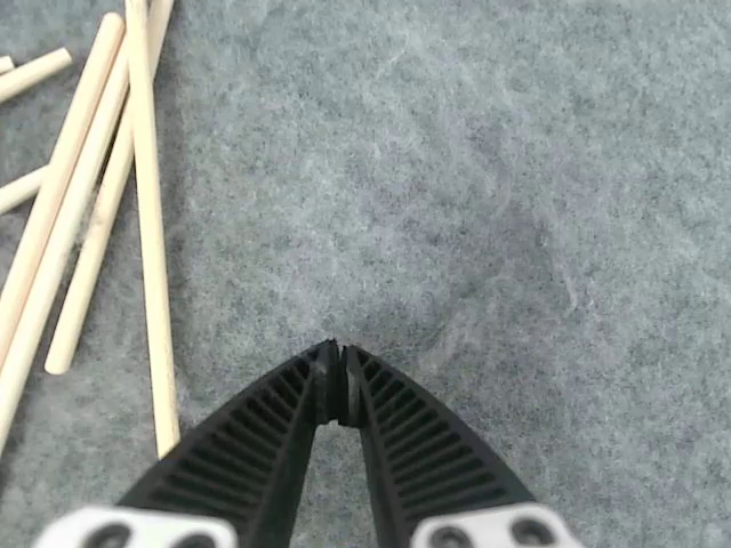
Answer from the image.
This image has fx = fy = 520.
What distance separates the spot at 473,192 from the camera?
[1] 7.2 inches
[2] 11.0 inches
[1] 7.2 inches
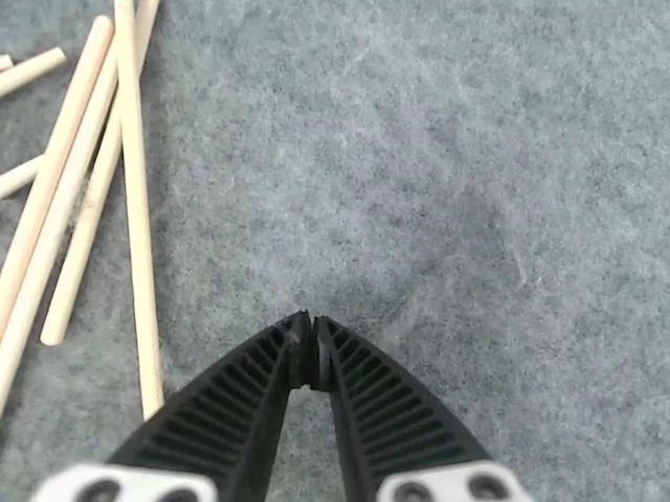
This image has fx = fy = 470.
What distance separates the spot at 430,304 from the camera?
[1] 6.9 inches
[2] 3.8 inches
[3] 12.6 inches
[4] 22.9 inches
[1] 6.9 inches
